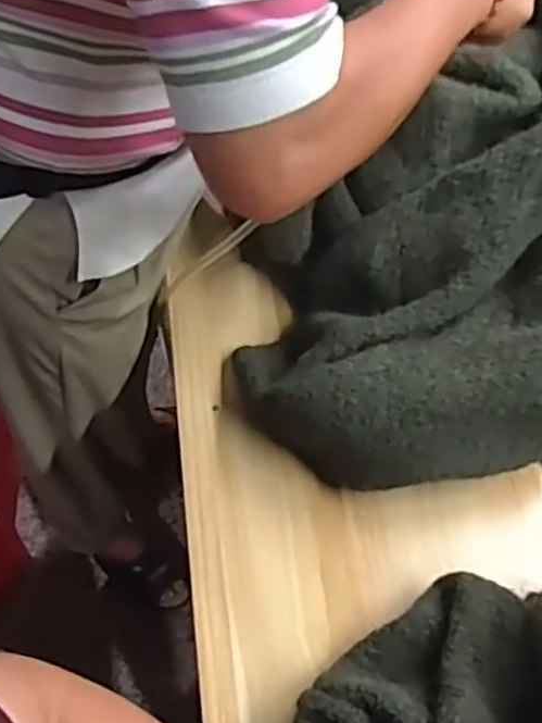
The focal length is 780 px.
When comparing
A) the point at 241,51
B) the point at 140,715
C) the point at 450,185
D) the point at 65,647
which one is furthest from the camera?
the point at 65,647

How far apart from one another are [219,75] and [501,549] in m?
0.453

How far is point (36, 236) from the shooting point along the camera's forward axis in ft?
2.101

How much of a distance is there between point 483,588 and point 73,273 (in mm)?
426

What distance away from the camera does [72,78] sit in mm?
548

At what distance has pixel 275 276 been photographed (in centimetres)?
83.0

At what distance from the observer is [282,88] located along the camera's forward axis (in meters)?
0.442

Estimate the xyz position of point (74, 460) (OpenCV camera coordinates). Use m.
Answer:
(-0.252, 0.127, 0.962)

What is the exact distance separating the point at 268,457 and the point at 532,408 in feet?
0.743

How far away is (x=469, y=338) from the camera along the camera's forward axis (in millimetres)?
673

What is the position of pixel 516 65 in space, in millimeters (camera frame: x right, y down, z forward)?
(205, -246, 723)

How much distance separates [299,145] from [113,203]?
0.755ft

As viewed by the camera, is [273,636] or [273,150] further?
[273,636]

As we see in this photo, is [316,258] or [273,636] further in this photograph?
[316,258]

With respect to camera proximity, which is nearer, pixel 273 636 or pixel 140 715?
pixel 140 715

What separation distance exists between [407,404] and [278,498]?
0.146 meters

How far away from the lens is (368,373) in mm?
650

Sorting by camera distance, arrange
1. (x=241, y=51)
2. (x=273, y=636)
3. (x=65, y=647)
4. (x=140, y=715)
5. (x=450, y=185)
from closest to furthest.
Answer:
(x=140, y=715) → (x=241, y=51) → (x=273, y=636) → (x=450, y=185) → (x=65, y=647)

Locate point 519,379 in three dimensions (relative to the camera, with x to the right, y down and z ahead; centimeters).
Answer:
(19.1, 1.8, 62.8)

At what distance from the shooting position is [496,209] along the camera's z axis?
2.237 ft

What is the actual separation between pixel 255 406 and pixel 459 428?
0.587ft

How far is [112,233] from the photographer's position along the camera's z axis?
0.666m

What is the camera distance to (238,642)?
1.979 feet
